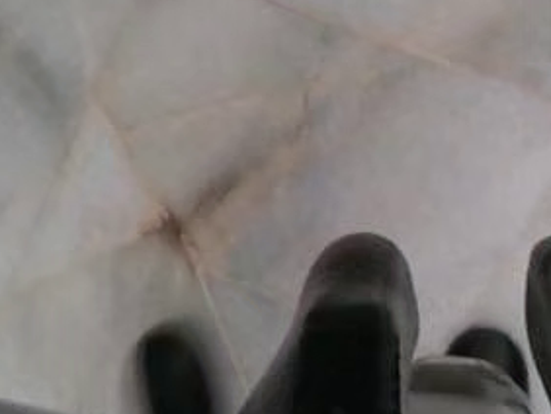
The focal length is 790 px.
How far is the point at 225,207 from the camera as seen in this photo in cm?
71.3

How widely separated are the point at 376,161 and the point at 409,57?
0.095m

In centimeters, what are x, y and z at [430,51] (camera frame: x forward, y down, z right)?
(67.2, -13.4, 13.5)

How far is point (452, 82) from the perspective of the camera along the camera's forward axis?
0.662 meters

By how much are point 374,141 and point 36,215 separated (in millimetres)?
328

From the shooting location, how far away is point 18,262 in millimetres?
774

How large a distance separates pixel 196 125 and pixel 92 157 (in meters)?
0.105

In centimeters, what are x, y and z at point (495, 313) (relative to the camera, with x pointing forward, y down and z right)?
(63.0, 8.9, 18.1)

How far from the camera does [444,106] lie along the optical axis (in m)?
0.663

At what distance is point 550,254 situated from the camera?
0.352ft

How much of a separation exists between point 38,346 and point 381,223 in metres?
0.339

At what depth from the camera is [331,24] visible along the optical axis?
2.308 feet

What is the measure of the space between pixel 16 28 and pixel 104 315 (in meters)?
0.303

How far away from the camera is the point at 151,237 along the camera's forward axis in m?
0.732

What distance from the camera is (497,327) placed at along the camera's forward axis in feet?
2.062

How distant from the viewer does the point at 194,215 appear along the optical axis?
0.722 m

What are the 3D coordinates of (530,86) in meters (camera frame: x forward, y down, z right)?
(0.641, -0.101, 0.215)

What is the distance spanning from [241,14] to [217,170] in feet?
0.478
